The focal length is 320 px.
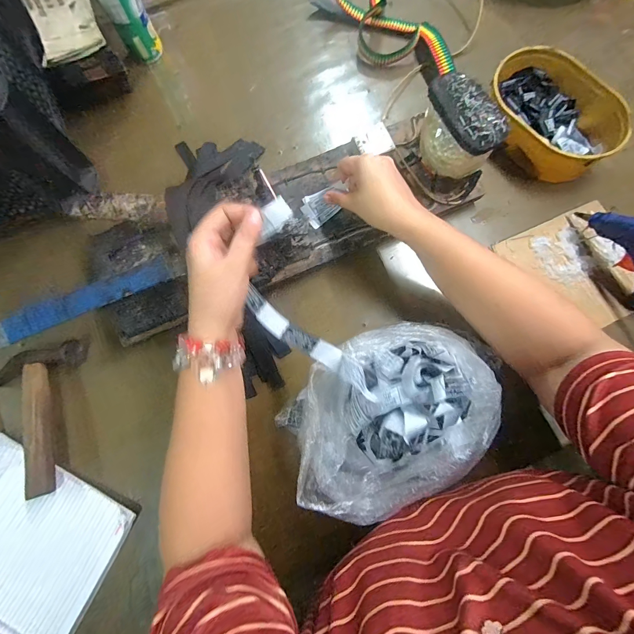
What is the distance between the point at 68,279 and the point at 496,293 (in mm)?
533

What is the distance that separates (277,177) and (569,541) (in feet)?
1.520

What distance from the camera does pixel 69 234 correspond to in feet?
1.392

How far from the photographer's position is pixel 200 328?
0.890 feet

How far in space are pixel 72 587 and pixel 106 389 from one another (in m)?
0.215

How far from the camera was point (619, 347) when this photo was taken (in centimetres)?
29.9

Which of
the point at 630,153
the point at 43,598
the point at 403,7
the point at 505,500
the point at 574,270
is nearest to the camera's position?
the point at 505,500

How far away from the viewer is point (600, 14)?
1.648 feet

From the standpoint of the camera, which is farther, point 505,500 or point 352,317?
point 352,317

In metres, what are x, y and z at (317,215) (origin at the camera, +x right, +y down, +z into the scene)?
(0.001, -0.131, 0.419)

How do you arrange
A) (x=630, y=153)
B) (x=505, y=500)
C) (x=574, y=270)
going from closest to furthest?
(x=505, y=500) < (x=574, y=270) < (x=630, y=153)

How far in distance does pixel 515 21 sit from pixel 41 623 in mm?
1028

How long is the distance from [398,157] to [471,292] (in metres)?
0.219

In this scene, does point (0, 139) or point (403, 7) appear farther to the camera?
point (403, 7)

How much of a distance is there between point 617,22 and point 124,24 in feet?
2.467

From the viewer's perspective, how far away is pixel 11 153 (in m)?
0.373

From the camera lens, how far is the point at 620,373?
266 millimetres

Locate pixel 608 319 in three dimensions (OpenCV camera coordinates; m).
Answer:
(0.376, 0.003, 0.416)

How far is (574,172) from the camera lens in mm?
432

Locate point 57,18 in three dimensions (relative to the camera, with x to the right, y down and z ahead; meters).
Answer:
(-0.359, -0.413, 0.447)

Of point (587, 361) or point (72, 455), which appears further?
point (72, 455)

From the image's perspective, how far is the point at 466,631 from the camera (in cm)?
19.5

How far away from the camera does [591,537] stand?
20.8 cm
